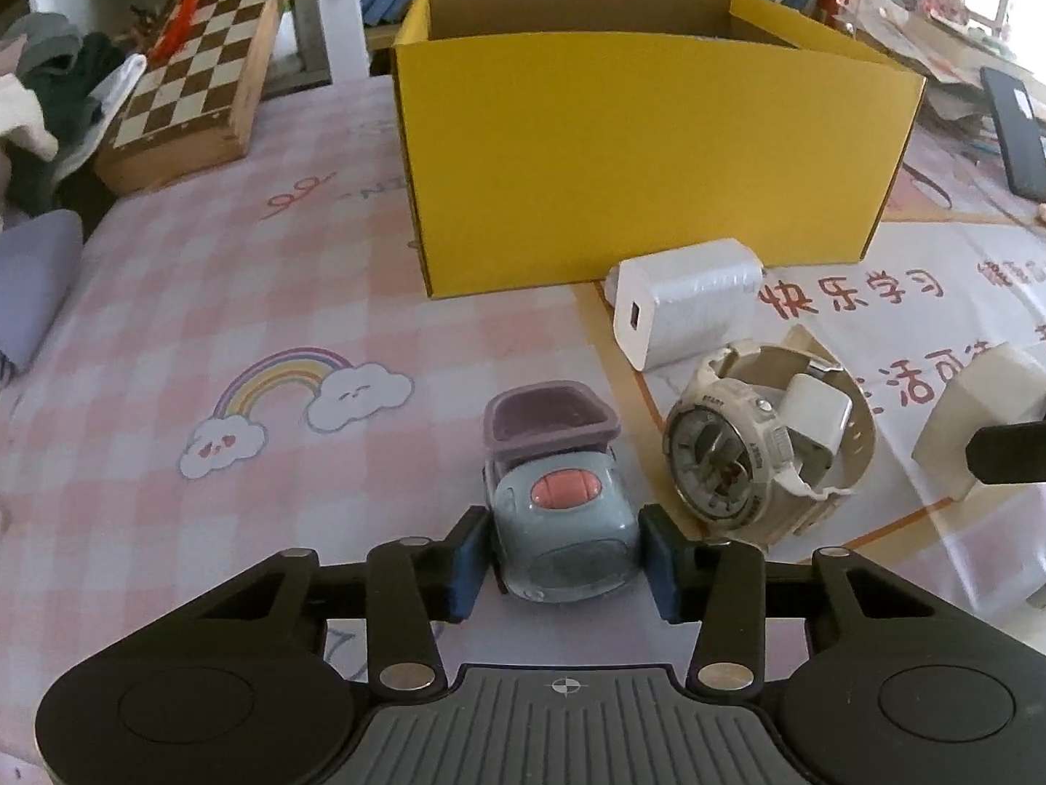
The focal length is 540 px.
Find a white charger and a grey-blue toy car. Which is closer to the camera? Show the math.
White charger: at (682, 299), depth ≈ 19.2 cm
Grey-blue toy car: at (559, 517), depth ≈ 12.5 cm
Depths: 12.5 < 19.2
Closer to the camera: grey-blue toy car
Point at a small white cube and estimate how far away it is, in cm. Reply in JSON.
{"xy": [815, 415], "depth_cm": 17.2}
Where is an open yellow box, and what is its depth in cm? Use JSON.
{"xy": [639, 153], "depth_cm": 20.2}
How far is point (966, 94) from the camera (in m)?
0.430
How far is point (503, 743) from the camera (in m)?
0.048
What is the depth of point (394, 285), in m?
0.248
